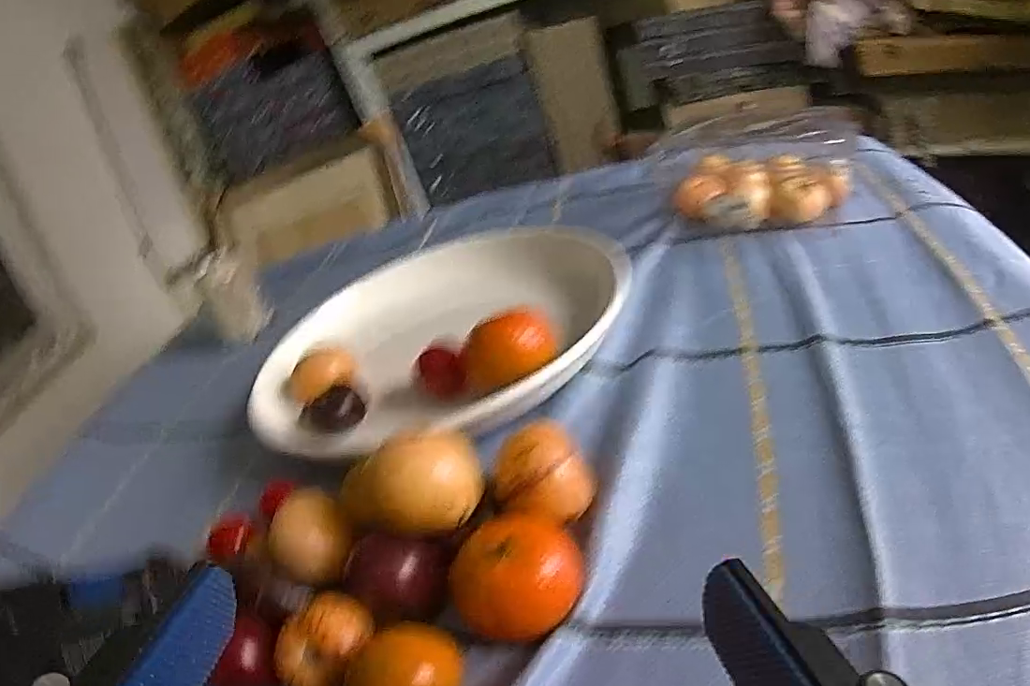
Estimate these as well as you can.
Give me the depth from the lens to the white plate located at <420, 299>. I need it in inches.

18.1

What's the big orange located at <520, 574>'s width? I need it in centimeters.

4.7

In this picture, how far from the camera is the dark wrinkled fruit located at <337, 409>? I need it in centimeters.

32.8

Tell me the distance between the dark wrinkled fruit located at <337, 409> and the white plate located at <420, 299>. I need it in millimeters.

163

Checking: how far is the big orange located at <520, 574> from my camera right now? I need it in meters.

0.187

